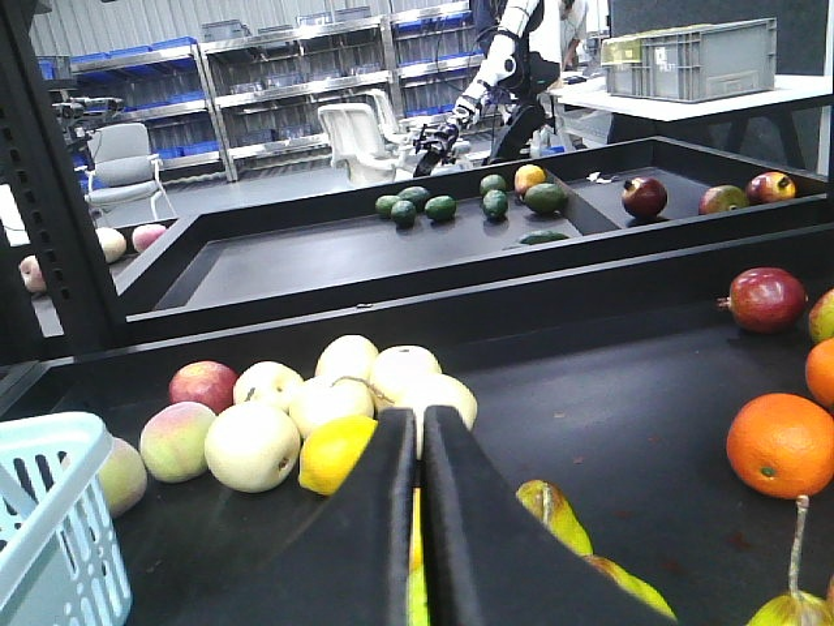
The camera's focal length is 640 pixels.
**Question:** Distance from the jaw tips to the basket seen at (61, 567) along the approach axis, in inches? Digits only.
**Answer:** 8.7

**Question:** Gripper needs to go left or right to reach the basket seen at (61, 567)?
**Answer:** left

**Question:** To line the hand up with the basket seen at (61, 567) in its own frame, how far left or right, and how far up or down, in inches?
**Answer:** left 8.6, then down 9.3

